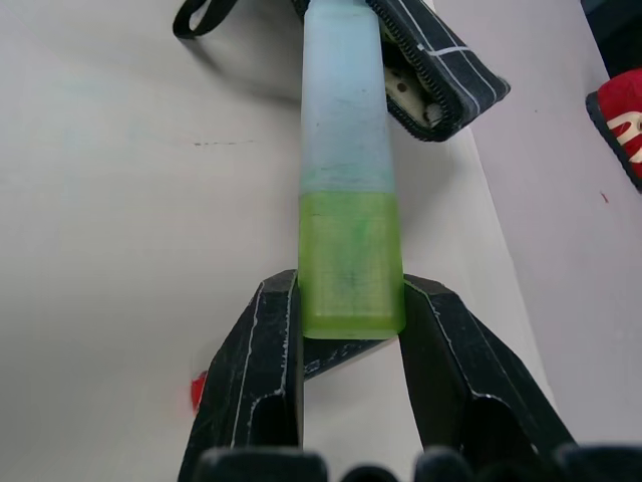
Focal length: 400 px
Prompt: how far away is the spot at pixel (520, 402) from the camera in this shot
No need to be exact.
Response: 2 inches

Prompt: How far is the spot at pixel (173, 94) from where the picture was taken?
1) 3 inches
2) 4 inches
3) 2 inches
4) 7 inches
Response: 4

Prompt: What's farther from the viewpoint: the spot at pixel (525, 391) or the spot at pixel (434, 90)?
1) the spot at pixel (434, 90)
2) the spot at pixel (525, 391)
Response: 1

